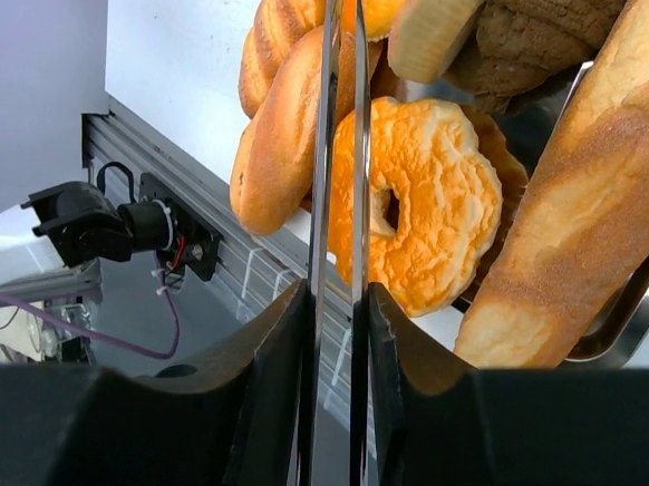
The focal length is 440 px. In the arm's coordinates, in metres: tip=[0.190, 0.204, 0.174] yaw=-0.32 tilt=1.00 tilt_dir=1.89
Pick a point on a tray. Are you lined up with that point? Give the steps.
Tray: pixel (647, 289)
Spot straight below the gripper: (497, 247)
Error right in the image: about 0.066 m
Error up in the image: about -0.018 m
Image right, in the arm's axes = (cos(yaw), sin(yaw)) = (cos(-0.32), sin(-0.32)) = (0.949, -0.315)
Image up, in the arm's axes = (-sin(yaw), cos(yaw)) = (0.315, 0.949)
Move = error right * image right + error up * image up = 0.066 * (0.949, -0.315) + (-0.018) * (0.315, 0.949) = (0.057, -0.038) m
Target = tip + move = (0.190, 0.204) + (0.057, -0.038) = (0.247, 0.166) m
Distance to move = sqrt(0.057^2 + (-0.038)^2) = 0.069 m
Lined up (within 0.02 m)? 0.069 >= 0.02, so no
